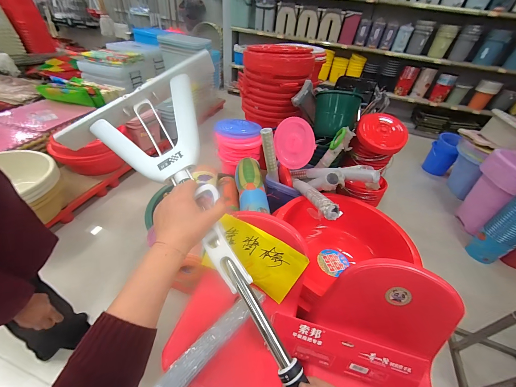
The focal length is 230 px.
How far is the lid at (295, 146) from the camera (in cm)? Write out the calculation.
Opposite edges: (295, 116), (295, 169)
True span ≈ 34.6 cm
Span in the image = 169 - 116 = 53 px
Distance = focal length · true span / span in the image = 230 · 34.6 / 53 = 150.2 cm
